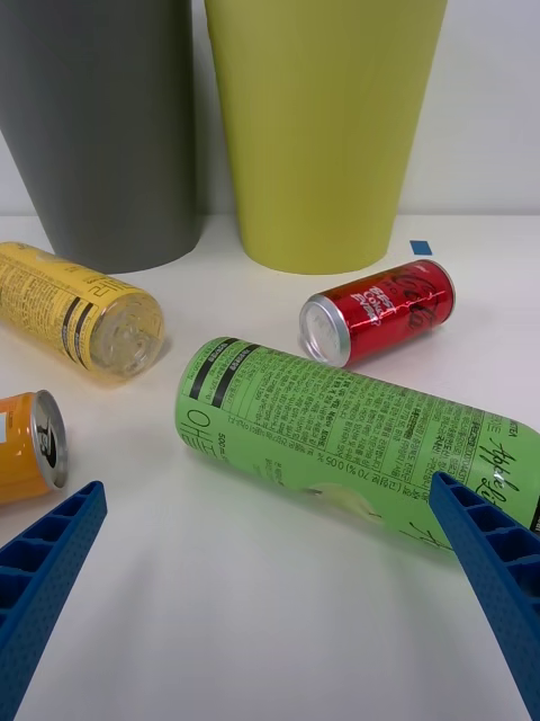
- Where along the depth axis is the spot at pixel (185, 533), counting from the camera?
- Approximately 21.1 centimeters
- In this picture, how far from the camera is the light green bin @ (322, 124)?
- Approximately 33.2 centimeters
- does the spot at pixel (150, 104) exceed 77 centimeters in distance from the camera
- No
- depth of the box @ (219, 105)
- I don't see the box anywhere in the frame.
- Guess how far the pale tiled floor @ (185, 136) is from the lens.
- This photo doesn't show any pale tiled floor.
- Give a pixel on a green bottle, and its distance along the optical axis in cm.
- (353, 428), 18.3 centimeters
- Find a red can and give the pixel.
- (377, 311)
